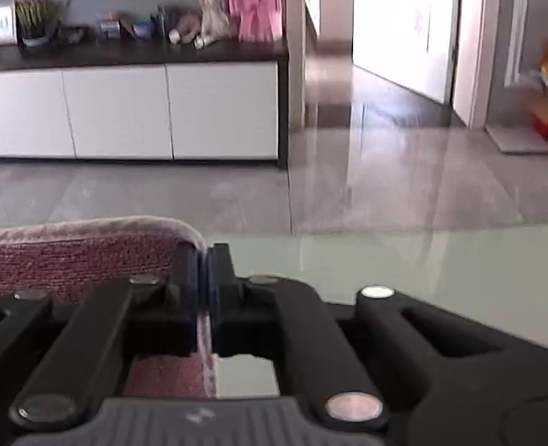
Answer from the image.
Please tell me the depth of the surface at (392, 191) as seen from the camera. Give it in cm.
174.6

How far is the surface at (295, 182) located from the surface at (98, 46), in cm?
93.8

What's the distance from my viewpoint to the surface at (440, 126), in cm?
220.5

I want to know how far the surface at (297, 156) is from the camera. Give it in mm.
1970

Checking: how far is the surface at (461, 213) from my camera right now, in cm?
161.1

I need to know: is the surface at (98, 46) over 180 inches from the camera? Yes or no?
No.

